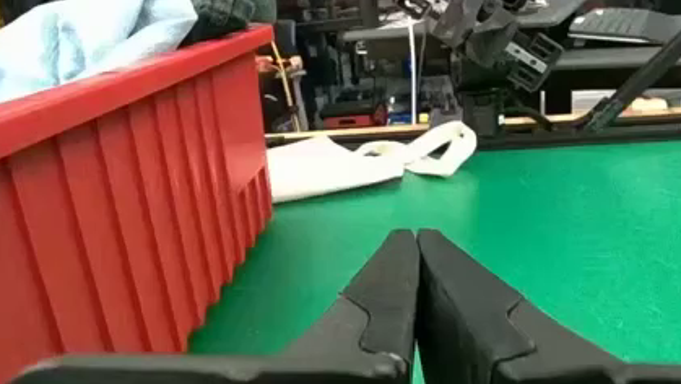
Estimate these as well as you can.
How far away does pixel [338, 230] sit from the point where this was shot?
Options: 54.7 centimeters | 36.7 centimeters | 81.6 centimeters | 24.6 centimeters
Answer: 54.7 centimeters
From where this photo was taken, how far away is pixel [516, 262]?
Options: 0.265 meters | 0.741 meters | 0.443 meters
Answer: 0.443 meters
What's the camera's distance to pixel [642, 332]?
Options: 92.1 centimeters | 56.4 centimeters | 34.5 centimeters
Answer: 34.5 centimeters
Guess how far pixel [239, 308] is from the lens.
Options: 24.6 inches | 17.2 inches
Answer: 17.2 inches
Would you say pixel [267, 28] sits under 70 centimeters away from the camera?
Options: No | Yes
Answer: Yes
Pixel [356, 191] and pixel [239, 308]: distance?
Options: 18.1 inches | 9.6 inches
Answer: 9.6 inches
